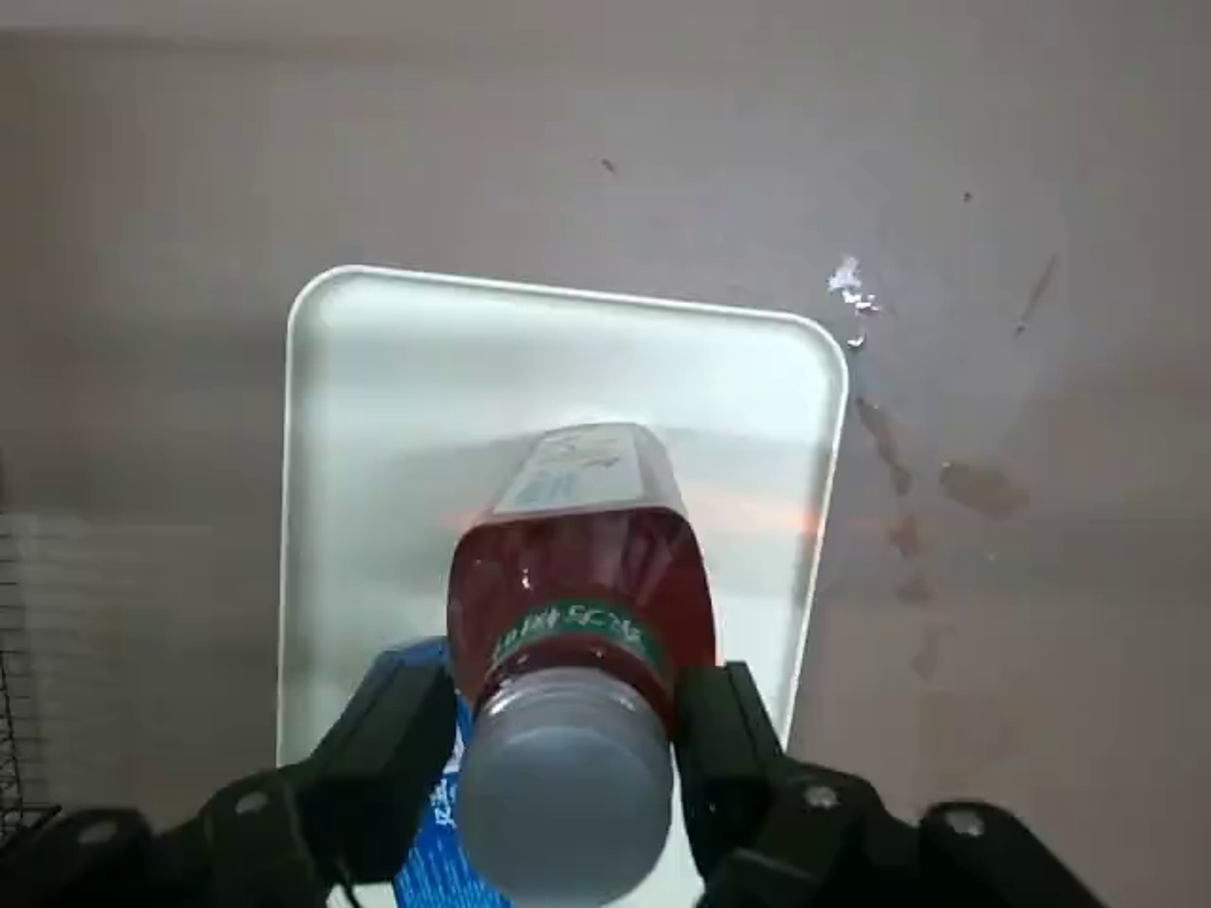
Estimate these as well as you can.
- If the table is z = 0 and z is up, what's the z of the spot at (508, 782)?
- 24.8 centimetres
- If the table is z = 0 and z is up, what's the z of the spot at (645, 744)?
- 24.5 centimetres
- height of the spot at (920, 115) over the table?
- 0.0 centimetres
